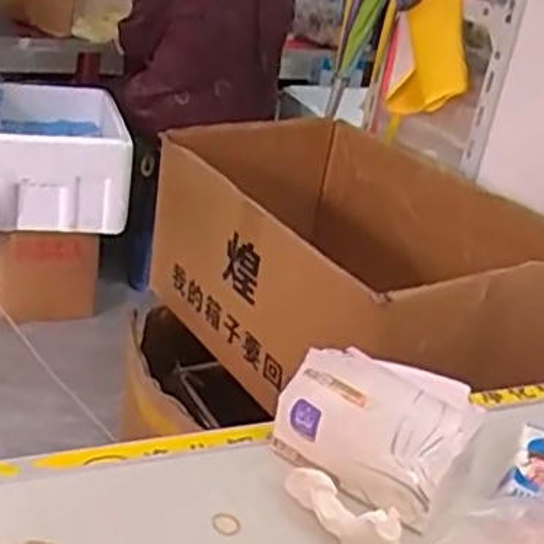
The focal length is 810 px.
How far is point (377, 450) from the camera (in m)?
0.569
